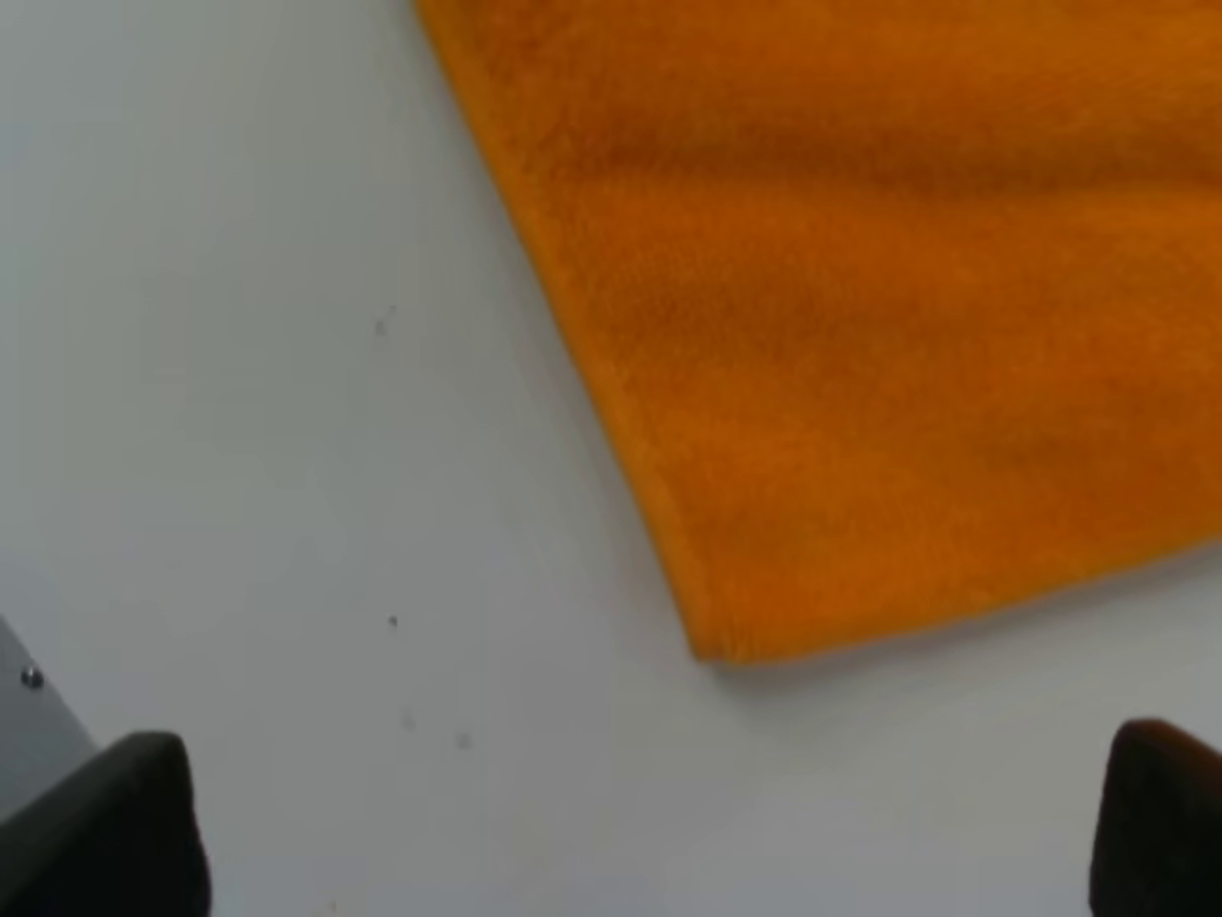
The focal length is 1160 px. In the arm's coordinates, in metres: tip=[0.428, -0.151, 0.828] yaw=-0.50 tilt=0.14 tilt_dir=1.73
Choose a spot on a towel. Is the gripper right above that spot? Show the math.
Towel: at (875, 258)
Spot straight below the gripper: (654, 500)
Error right in the image: about 0.036 m
Error up in the image: about 0.041 m
Image right, in the arm's axes = (cos(yaw), sin(yaw)) = (cos(-0.50), sin(-0.50)) = (0.878, -0.479)
Image up, in the arm's axes = (-sin(yaw), cos(yaw)) = (0.479, 0.878)
Move = error right * image right + error up * image up = 0.036 * (0.878, -0.479) + 0.041 * (0.479, 0.878) = (0.051, 0.019) m
Goal = tip + move = (0.428, -0.151) + (0.051, 0.019) = (0.479, -0.132) m
Distance to move = sqrt(0.051^2 + 0.019^2) = 0.054 m
Lined up (within 0.02 m)? 0.054 >= 0.02, so no
